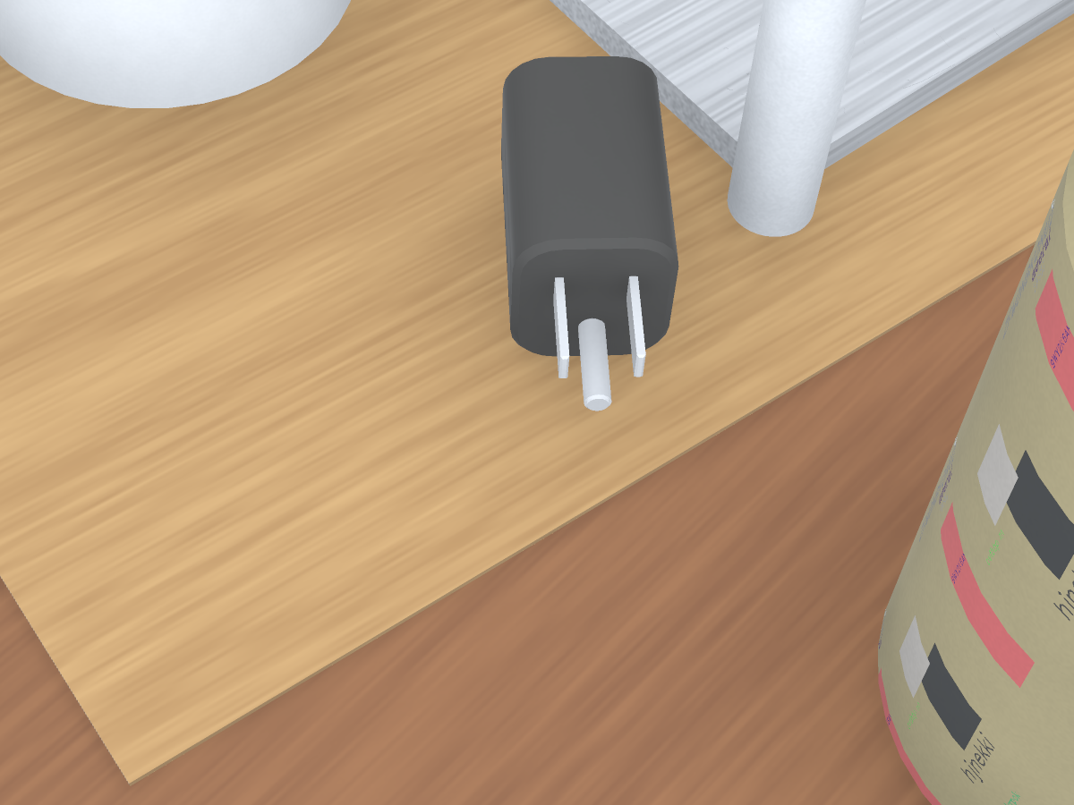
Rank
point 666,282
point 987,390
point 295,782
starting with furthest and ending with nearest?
1. point 666,282
2. point 295,782
3. point 987,390

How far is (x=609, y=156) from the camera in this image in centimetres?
32.3

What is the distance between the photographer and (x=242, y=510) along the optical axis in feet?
1.049

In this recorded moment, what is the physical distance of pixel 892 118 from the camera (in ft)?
1.220

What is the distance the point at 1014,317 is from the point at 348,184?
16.5 cm

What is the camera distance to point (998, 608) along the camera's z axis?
245 millimetres

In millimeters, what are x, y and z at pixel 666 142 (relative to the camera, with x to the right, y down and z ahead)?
(26, -51, 370)

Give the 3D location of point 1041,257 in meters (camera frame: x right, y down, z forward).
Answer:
(0.059, -0.017, 0.219)

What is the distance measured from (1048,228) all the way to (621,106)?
4.88 inches

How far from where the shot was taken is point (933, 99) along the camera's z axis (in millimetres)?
379

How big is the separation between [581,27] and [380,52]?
0.042m

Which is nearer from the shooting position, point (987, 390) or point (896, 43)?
point (987, 390)

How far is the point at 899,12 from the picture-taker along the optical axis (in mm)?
382

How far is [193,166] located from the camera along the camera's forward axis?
1.188ft

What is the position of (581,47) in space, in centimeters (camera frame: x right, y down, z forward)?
(0.9, -7.3, 38.4)

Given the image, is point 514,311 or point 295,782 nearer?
point 295,782

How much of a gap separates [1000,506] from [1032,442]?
0.016m

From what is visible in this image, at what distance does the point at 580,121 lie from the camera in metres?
0.327

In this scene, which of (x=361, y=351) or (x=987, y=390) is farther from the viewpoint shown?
(x=361, y=351)

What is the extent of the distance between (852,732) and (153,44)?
18.2 cm

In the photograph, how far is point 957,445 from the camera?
259 millimetres

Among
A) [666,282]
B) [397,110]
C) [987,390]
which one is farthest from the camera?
[397,110]
